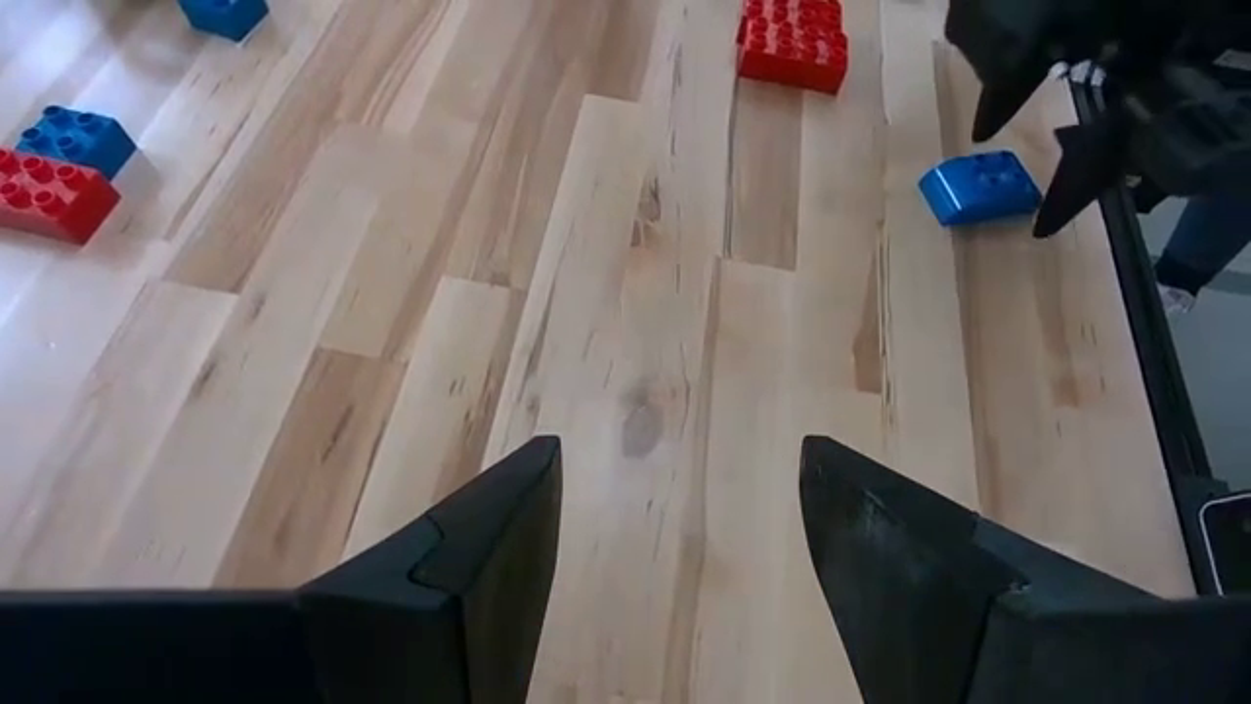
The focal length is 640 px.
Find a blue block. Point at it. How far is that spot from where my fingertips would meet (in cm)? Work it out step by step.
Where the fingertips would meet: pixel (688, 468), depth ≈ 11.0 cm
Blue block: pixel (980, 188), depth ≈ 34.6 cm
Ahead = object depth - fingertip depth = 34.6 - 11.0 = 23.6 cm
Right of the fingertips ≈ 18.3 cm
Down from the fingertips ≈ -11.2 cm
Straight-line distance = sqrt(ahead^2 + right^2 + down^2) = sqrt(23.6^2 + 18.3^2 + (-11.2)^2) = 31.9 cm
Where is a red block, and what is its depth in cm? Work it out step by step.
Pixel: (59, 198)
Edge pixels: (45, 236), (62, 164)
Size in pixels = sqrt((62 - 45)^2 + (236 - 164)^2) = 74 px
Physical size ≈ 3.5 cm
Distance from the camera = focal length * physical size / size in pixels = 640 * 3.5 / 74 = 30.3 cm
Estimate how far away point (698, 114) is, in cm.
37.8
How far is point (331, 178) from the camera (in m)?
0.330
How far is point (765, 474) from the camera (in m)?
0.279
